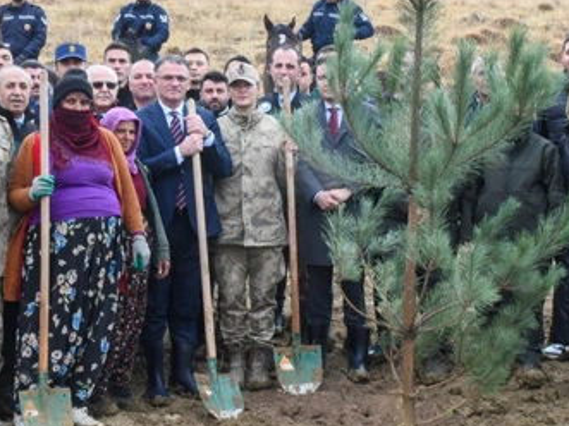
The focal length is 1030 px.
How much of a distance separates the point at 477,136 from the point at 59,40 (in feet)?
60.7

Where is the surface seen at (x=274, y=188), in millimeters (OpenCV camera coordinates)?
(-65, -157, 6479)

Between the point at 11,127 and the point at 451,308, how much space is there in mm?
2716

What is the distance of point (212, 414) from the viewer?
5.87 metres

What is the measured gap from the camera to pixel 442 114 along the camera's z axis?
14.0 feet

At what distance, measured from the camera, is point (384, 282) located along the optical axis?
480 centimetres

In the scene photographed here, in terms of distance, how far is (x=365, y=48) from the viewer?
4.57m

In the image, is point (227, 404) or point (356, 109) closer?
point (356, 109)

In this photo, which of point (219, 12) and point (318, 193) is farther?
point (219, 12)

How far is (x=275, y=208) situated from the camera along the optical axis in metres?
6.45

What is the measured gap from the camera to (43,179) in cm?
530

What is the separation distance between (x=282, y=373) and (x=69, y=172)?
1.84 m

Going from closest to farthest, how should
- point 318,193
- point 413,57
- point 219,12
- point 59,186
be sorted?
point 413,57, point 59,186, point 318,193, point 219,12

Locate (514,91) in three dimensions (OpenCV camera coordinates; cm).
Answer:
(96, -51, 429)

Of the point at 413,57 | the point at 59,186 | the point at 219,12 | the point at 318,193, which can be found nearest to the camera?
the point at 413,57

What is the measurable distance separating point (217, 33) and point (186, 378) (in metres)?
17.6

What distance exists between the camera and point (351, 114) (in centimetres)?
439

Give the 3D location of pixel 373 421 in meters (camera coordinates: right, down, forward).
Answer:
(0.51, 1.20, 5.92)

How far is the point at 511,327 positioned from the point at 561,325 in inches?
80.3

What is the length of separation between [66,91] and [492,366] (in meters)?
2.63

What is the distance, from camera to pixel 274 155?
650 cm

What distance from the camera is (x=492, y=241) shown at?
482 cm

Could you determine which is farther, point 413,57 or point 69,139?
point 69,139
